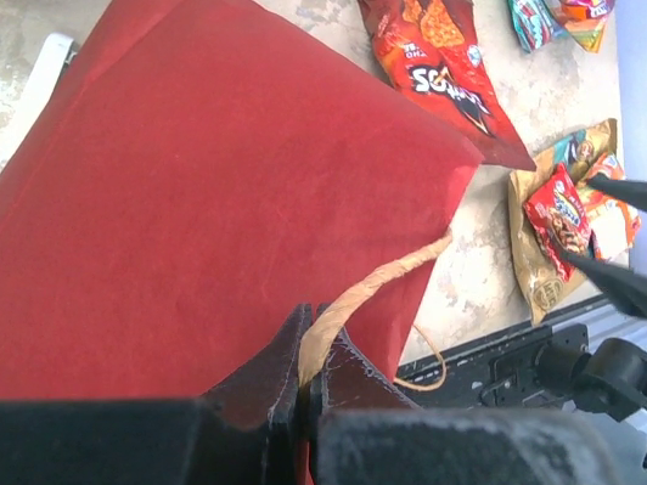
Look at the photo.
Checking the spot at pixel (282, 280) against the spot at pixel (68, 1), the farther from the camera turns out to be the spot at pixel (68, 1).
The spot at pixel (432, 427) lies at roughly 3.2 cm from the camera.
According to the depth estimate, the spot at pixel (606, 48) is 70.7 cm from the camera.
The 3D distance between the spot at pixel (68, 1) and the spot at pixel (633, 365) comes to 67.0 cm.
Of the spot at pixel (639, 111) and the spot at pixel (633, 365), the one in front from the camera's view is the spot at pixel (633, 365).
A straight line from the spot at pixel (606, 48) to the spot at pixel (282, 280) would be 75.7 cm long.
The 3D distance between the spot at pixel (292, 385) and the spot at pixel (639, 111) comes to 88.1 cm.
